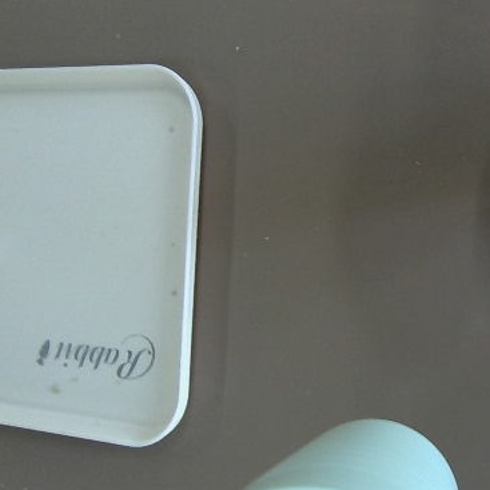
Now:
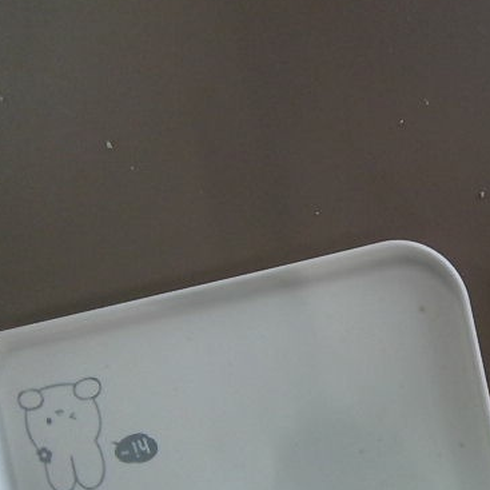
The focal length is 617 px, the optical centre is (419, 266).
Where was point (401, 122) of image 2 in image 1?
out of view
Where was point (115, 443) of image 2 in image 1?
out of view
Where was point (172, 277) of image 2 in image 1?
[3, 63]
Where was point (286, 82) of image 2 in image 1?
out of view
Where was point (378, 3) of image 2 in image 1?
out of view
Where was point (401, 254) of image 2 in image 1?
[165, 79]
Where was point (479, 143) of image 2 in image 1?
[247, 5]
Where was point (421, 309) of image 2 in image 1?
[171, 129]
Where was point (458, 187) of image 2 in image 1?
[223, 37]
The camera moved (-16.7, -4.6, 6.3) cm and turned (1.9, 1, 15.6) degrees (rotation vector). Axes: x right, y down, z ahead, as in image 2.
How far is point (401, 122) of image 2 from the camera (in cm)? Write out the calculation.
Match in image 1: out of view, so can't triangulate
Depth by eye ≈ 29.9 cm
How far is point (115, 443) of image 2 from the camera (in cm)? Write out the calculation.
Match in image 1: out of view, so can't triangulate
Depth by eye ≈ 34.5 cm
